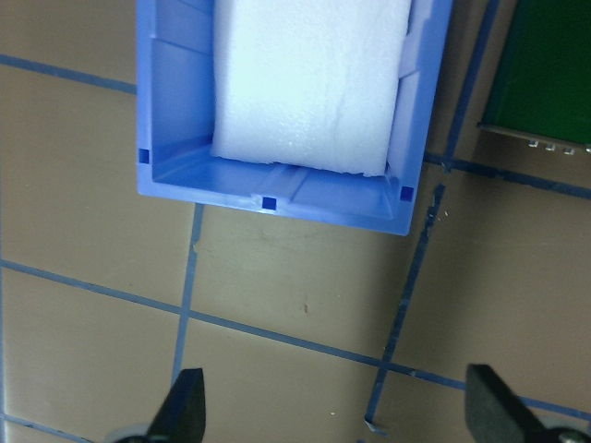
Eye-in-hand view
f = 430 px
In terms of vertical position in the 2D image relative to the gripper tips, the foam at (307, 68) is further up.
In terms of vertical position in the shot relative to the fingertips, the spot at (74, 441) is further down.
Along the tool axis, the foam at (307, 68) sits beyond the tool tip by 9.7 inches.
